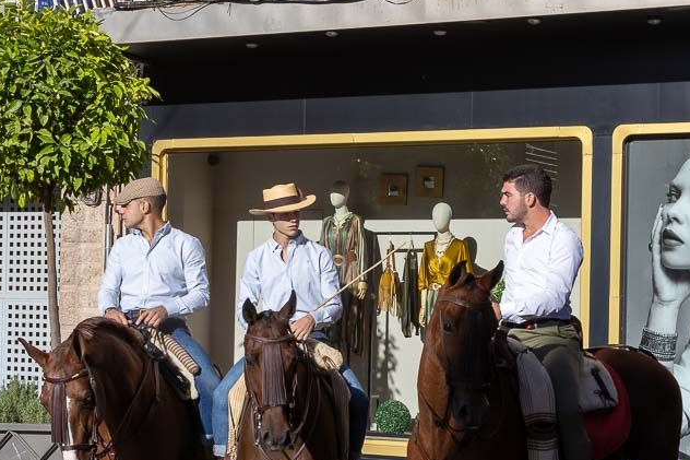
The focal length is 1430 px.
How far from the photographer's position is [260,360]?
714cm

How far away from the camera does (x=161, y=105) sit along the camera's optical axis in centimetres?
1408

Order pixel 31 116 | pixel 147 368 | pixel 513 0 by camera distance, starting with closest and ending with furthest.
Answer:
pixel 147 368 < pixel 31 116 < pixel 513 0

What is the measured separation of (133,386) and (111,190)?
6.61 meters

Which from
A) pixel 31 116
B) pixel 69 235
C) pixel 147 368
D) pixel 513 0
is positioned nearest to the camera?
pixel 147 368

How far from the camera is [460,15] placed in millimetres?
12261

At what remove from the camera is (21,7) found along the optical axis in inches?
409

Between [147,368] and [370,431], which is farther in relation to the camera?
[370,431]

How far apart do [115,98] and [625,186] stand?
183 inches

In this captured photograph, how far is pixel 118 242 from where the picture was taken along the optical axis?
918 centimetres

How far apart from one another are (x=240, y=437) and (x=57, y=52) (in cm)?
362

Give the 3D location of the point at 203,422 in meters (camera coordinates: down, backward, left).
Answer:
(1.15, -8.55, 0.85)

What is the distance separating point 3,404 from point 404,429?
14.7ft

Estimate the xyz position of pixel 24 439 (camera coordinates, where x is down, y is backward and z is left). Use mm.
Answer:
(1470, -9948, 2248)

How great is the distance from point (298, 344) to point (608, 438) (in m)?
1.71

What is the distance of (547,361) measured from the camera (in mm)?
7277

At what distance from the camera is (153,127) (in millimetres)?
14102

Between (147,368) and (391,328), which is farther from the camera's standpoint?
(391,328)

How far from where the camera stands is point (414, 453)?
22.8ft

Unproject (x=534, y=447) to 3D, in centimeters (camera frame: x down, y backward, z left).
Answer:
(107, -701, -93)

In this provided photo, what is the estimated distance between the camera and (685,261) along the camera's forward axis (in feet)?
40.3

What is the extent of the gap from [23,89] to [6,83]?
141 mm
